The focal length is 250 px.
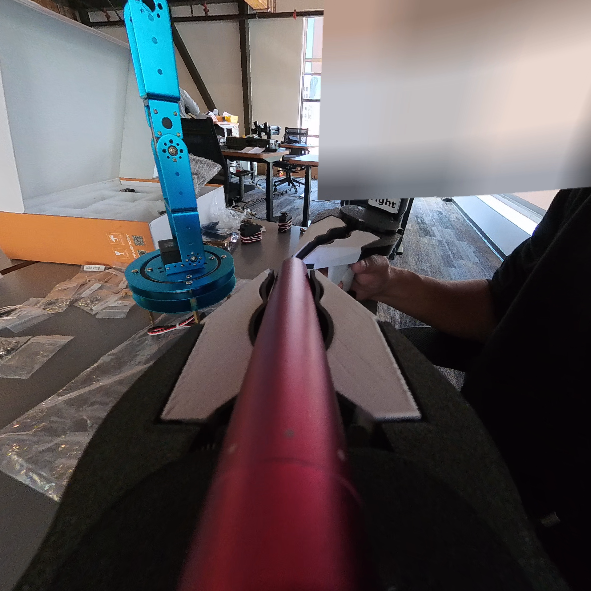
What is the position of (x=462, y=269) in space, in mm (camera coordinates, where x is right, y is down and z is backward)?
(1507, -237, -2237)

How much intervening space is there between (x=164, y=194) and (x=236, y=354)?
256 millimetres

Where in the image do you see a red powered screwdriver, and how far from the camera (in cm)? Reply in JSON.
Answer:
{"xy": [281, 416], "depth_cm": 5.0}

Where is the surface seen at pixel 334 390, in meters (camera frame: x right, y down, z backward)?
(0.010, 0.024, -0.063)

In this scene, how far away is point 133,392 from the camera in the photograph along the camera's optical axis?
0.068 meters

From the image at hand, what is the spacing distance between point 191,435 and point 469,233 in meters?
3.796

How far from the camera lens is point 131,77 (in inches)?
21.38

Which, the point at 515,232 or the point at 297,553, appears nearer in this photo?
the point at 297,553

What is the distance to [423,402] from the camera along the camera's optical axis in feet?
0.218

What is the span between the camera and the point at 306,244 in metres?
0.216

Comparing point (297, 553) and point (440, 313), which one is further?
point (440, 313)

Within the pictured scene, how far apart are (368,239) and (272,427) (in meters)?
0.230

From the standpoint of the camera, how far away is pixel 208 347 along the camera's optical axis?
0.083 metres

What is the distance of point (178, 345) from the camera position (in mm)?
84

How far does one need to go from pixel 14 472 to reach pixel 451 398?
0.290 metres

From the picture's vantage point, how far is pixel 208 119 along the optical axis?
6.018ft

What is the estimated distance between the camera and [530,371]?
216mm

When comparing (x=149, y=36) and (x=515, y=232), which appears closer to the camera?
(x=149, y=36)
